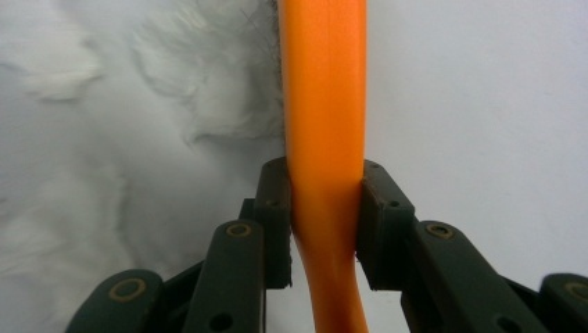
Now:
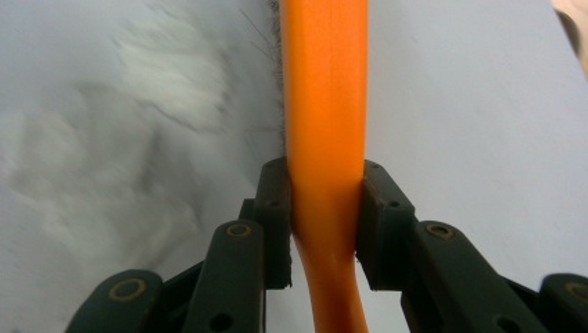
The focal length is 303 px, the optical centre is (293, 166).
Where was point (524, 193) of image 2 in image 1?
[516, 61]
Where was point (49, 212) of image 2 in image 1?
[26, 68]
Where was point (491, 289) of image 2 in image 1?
on the gripper
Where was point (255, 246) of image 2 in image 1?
on the gripper
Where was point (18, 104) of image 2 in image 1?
out of view
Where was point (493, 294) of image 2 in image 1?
on the gripper
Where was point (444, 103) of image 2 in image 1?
out of view
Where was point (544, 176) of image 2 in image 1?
[533, 44]
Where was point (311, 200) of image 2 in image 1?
moved
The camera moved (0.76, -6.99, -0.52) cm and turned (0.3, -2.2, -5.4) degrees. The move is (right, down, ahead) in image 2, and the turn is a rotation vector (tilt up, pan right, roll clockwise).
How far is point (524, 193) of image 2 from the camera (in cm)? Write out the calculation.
Match in image 1: (516, 61)
Lens distortion: small
Without the rotation = (516, 61) rotated by (-0.3, 2.2, 5.4) degrees = (543, 82)
Shift in y = 82 - 193 = -111 px
Pixels from centre = 82 - 166 = -84 px
Depth = (focal length · move down - pixels from centre · move ahead) / shift = (303 · (-6.99) - (-84) · (-0.52)) / (-111) = (-2117.97 - 43.68) / (-111) = -2161.65 / (-111) = 19.5 cm
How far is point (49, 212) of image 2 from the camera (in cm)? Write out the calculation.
Match in image 1: (26, 68)
Lens distortion: small
Without the rotation = (26, 68) rotated by (-0.3, 2.2, 5.4) degrees = (56, 49)
Shift in y = 49 - 212 = -163 px
Pixels from centre = 49 - 166 = -117 px
Depth = (focal length · move down - pixels from centre · move ahead) / shift = (303 · (-6.99) - (-117) · (-0.52)) / (-163) = (-2117.97 - 60.84) / (-163) = -2178.81 / (-163) = 13.4 cm
